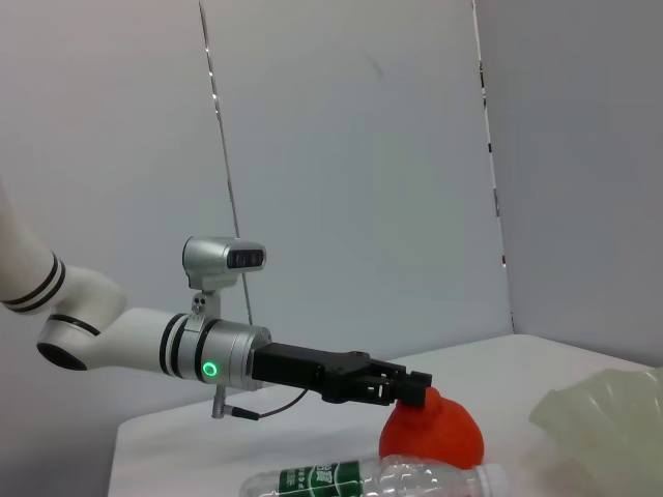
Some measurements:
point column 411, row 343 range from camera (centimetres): 94.6
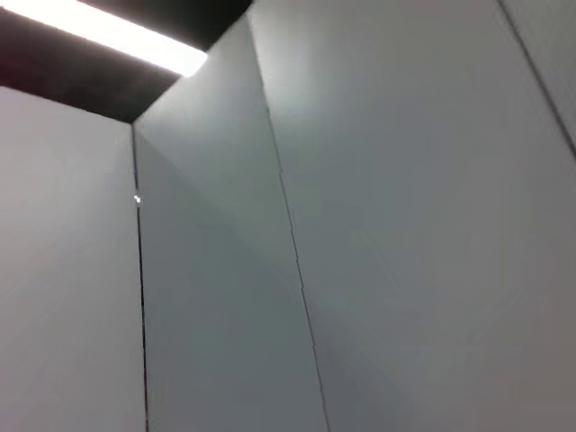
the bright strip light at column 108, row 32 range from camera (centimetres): 165.2
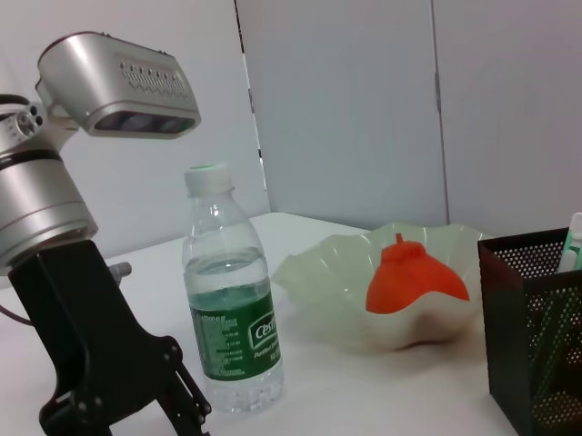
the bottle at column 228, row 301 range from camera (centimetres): 37.9
